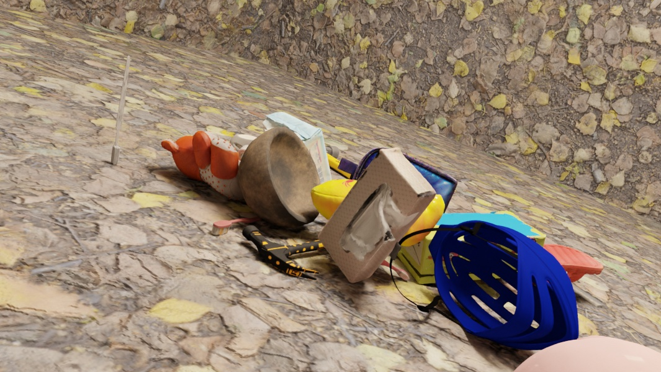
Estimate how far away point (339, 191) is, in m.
0.836
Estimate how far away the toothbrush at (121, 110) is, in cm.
91.4
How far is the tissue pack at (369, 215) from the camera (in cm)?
76.4
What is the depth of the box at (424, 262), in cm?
95.4
